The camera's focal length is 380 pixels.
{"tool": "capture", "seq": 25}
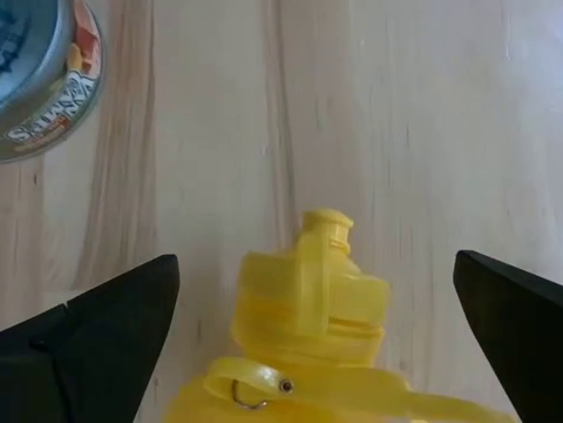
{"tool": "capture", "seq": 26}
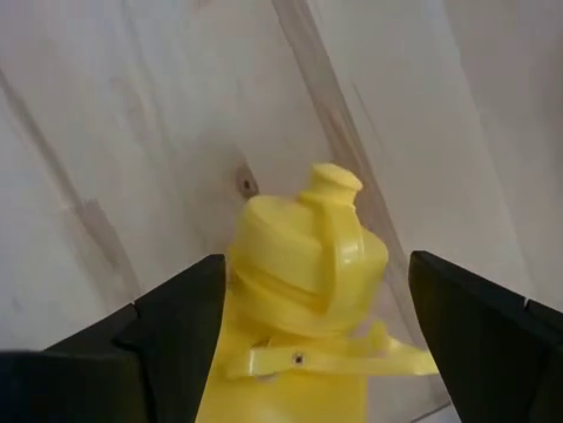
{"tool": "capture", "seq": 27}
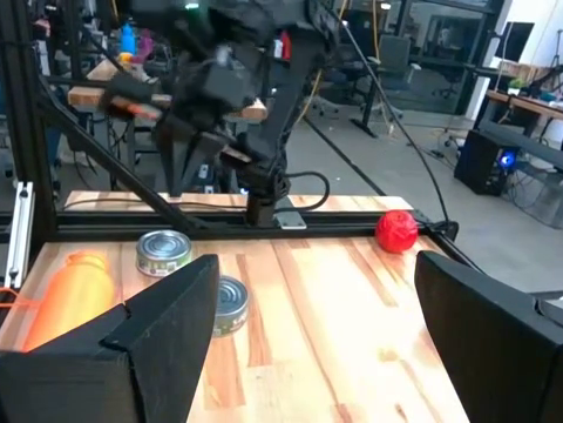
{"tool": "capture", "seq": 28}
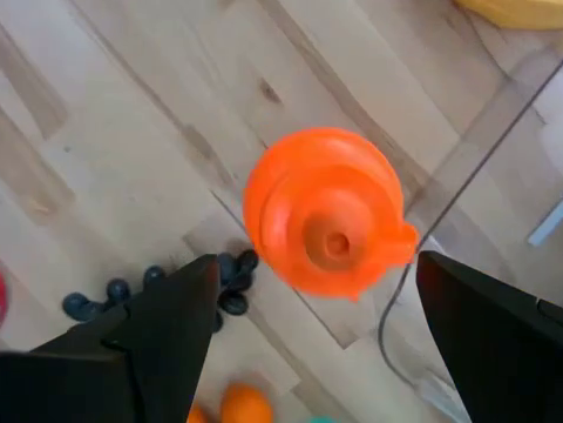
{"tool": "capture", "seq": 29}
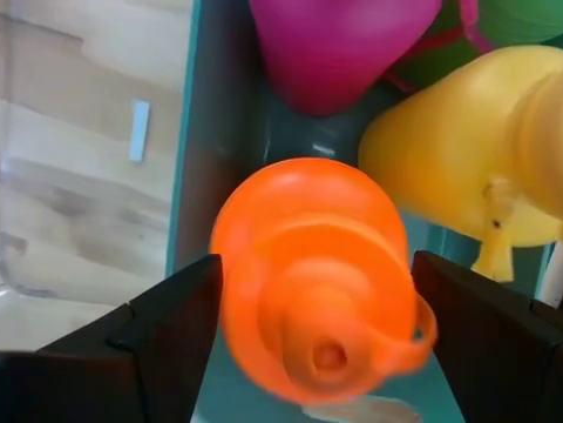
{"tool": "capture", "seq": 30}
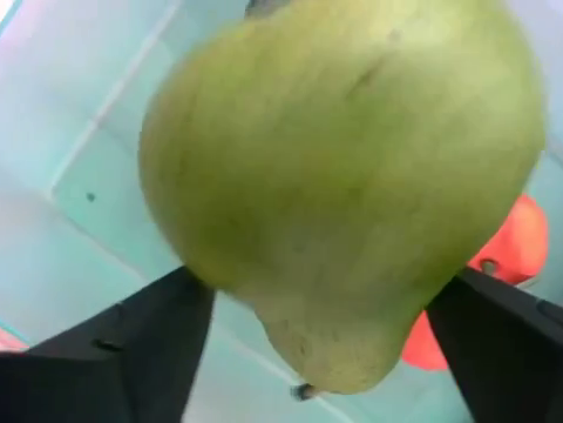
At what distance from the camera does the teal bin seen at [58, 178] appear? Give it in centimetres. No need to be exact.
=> about 18 centimetres
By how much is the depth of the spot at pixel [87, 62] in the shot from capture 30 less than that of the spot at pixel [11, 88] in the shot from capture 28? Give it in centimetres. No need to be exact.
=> 13 centimetres
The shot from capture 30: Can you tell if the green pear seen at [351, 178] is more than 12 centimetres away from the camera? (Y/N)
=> N
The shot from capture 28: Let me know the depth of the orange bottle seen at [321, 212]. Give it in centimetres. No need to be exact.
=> about 11 centimetres
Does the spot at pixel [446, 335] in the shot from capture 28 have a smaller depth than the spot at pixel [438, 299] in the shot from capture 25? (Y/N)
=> Y
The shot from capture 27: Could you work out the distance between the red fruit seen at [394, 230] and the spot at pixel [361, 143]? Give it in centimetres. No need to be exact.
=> about 380 centimetres
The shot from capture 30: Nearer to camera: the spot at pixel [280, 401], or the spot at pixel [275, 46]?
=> the spot at pixel [275, 46]
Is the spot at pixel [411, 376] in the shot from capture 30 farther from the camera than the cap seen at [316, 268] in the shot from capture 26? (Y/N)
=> Y
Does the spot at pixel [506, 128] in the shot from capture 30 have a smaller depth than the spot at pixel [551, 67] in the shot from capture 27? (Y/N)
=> Y
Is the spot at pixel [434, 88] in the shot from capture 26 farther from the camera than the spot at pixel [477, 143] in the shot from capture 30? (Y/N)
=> Y
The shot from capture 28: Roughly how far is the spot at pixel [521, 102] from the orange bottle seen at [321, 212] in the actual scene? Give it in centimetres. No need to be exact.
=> about 25 centimetres
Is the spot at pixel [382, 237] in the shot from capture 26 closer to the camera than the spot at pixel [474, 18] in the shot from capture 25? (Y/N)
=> Y
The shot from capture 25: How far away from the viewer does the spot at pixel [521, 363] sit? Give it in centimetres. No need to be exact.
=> about 8 centimetres
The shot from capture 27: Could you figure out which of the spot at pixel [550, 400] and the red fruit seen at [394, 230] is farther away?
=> the red fruit seen at [394, 230]
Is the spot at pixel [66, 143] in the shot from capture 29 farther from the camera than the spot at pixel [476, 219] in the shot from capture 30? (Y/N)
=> Y
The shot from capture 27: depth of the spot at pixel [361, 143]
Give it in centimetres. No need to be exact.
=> about 435 centimetres
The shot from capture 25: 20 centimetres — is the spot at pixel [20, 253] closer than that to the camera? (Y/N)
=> Y
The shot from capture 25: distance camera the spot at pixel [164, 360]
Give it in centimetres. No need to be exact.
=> about 15 centimetres
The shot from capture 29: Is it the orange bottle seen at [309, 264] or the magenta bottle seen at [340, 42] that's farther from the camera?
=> the magenta bottle
